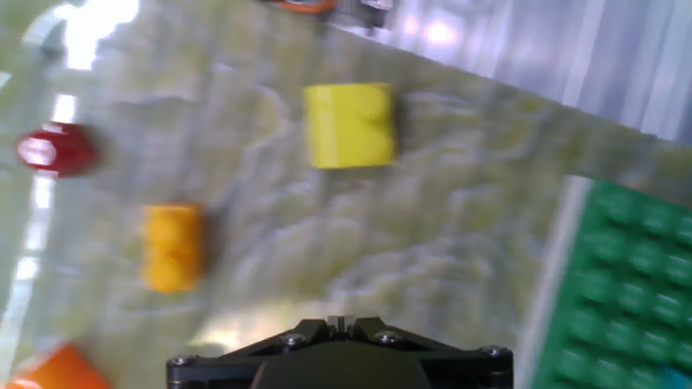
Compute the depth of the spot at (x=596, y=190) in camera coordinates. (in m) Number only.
0.396
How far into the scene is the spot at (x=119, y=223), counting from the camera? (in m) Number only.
0.403
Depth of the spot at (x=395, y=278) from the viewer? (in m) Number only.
0.426
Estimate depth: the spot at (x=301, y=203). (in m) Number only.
0.415
